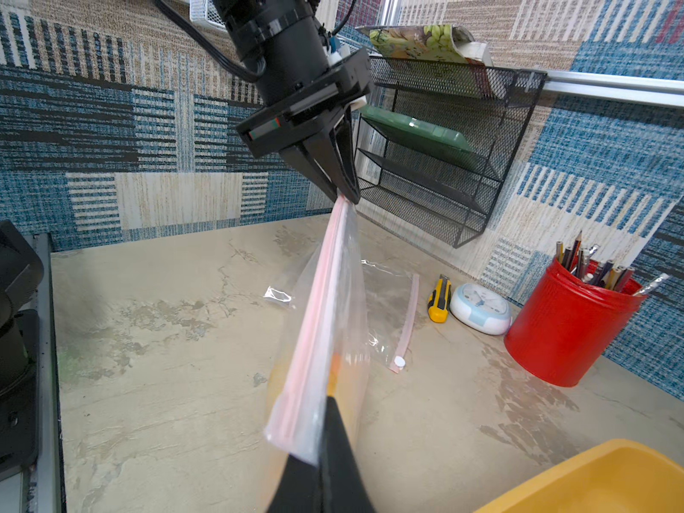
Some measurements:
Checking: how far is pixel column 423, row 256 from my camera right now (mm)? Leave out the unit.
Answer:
748
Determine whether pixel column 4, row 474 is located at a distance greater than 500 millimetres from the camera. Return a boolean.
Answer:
False
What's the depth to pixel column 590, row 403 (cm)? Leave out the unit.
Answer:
44.1
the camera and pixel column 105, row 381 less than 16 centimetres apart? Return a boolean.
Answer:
False
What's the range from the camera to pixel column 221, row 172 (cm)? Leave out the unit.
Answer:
63.6
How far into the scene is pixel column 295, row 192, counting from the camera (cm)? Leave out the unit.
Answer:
80.3
